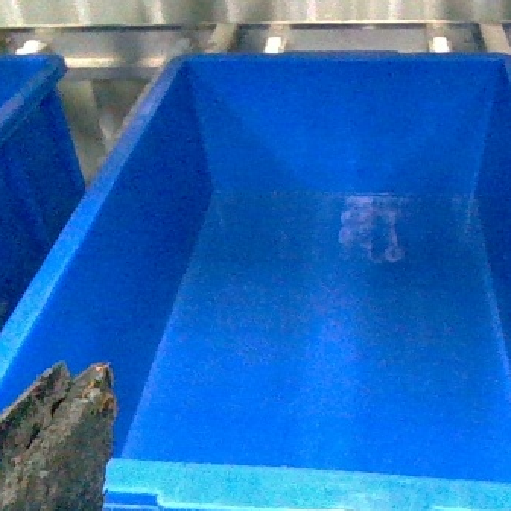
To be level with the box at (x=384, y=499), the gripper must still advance 9.4 cm.
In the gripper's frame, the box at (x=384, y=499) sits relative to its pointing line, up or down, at 15.1 cm down.
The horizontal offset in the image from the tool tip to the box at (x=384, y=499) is 1.8 cm to the right.
